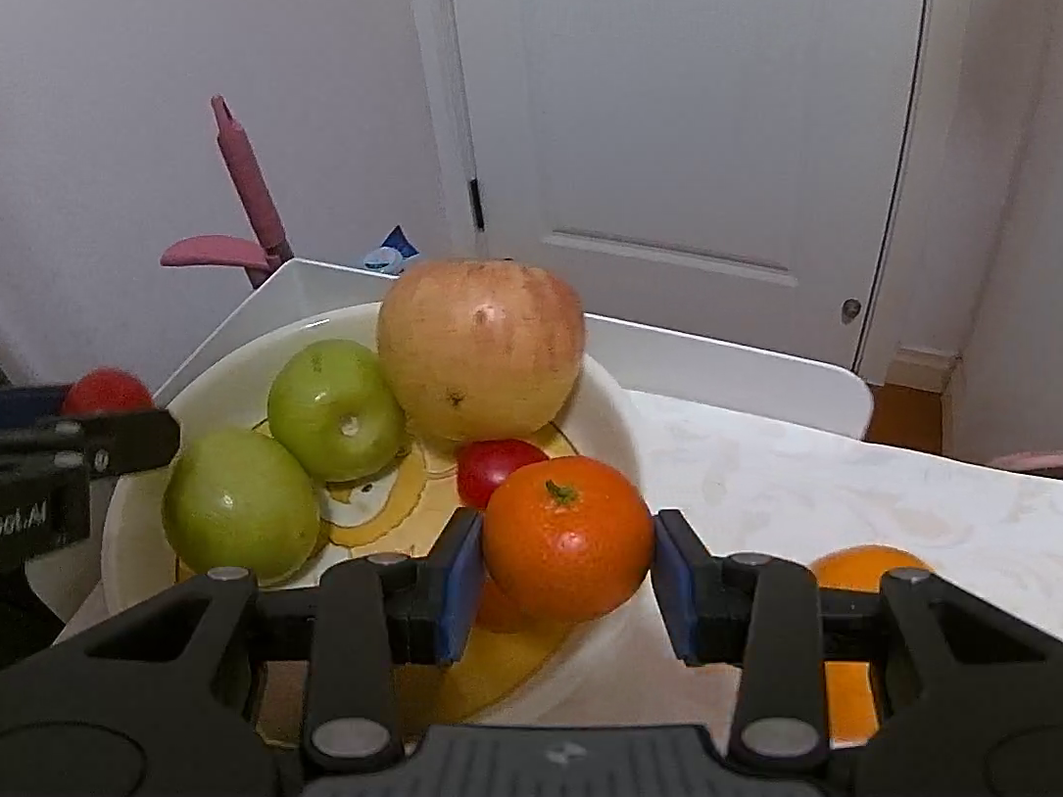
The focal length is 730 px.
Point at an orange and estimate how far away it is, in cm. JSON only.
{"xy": [568, 552], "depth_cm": 12.2}
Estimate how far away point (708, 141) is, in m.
1.154
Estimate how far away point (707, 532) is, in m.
0.260
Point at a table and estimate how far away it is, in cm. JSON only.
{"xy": [994, 536], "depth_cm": 24.2}
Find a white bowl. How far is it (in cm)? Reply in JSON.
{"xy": [612, 428], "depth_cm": 26.4}
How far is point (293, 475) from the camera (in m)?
0.233
